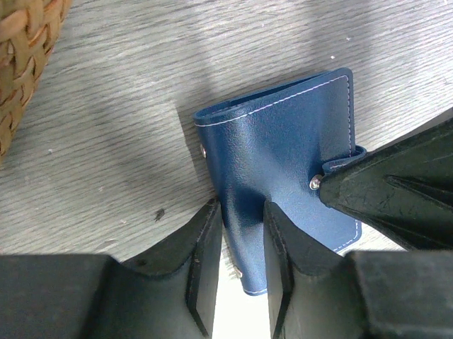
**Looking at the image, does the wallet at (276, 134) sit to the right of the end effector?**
Yes

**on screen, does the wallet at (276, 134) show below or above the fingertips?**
Above

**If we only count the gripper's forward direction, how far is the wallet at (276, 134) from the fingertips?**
Approximately 17 mm

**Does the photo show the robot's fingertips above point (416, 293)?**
Yes

